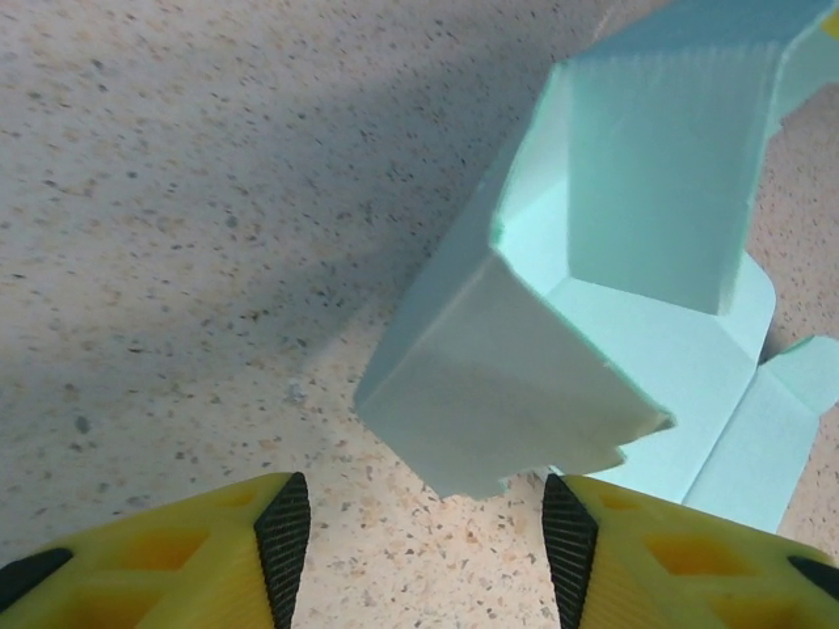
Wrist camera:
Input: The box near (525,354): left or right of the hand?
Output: Hmm, right.
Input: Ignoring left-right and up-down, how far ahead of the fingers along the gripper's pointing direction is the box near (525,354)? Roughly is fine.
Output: 5 millimeters.
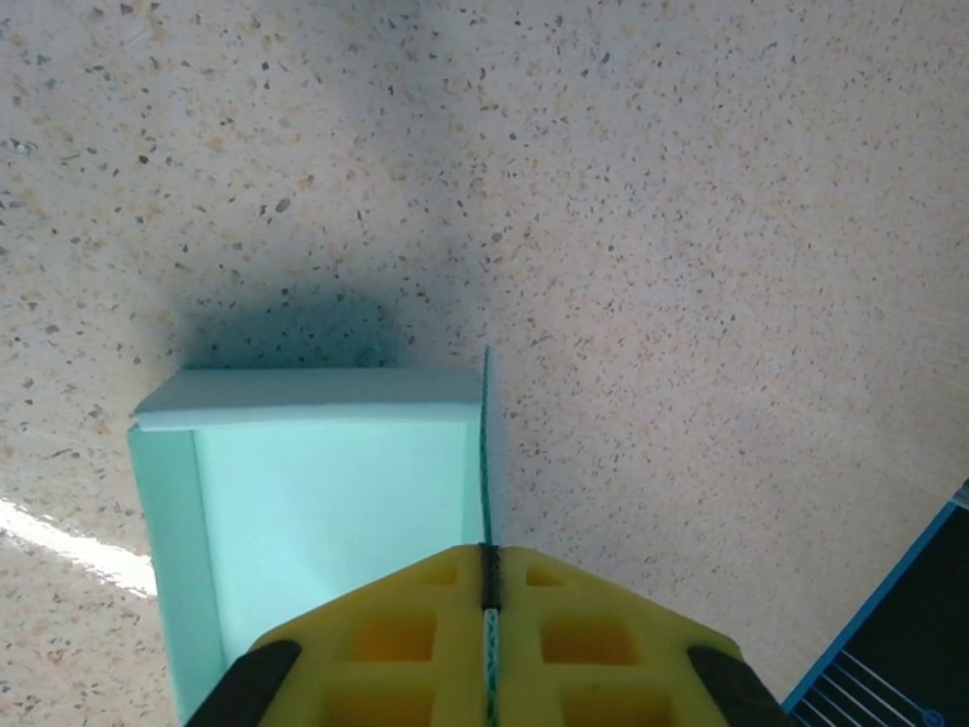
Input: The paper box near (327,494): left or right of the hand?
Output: Hmm, left.
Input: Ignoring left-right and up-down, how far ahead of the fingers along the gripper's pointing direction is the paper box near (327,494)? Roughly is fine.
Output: 108 millimeters.
